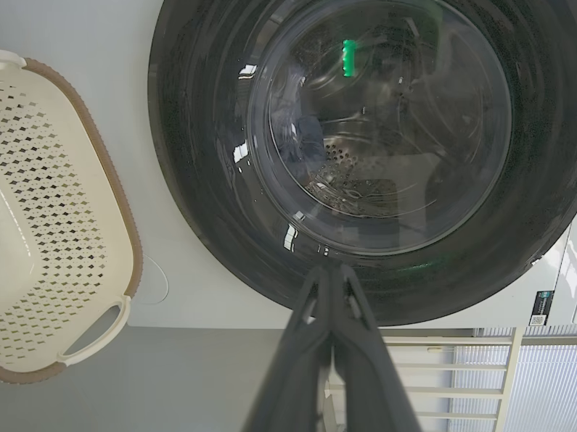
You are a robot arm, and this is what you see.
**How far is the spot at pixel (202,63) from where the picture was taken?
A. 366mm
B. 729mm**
A

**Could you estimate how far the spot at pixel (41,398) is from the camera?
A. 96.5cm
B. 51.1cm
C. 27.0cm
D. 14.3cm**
B

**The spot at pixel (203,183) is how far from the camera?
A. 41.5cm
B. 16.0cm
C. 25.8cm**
A

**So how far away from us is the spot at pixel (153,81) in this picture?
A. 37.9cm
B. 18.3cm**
A

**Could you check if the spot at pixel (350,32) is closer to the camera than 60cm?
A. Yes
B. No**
A

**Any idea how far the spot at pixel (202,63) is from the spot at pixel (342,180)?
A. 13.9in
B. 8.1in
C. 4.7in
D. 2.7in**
B

